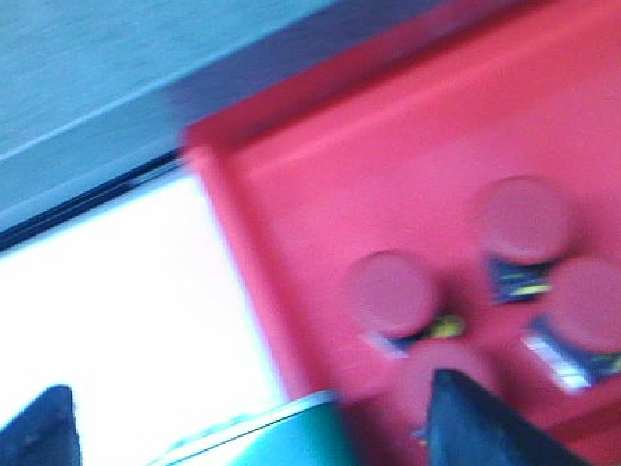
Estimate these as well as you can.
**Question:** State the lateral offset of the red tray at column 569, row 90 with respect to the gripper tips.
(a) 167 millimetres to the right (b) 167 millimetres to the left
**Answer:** a

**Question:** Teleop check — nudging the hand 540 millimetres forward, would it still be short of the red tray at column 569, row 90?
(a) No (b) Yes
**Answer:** a

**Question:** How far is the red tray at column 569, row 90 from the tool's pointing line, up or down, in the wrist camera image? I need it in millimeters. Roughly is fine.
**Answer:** 18 millimetres up

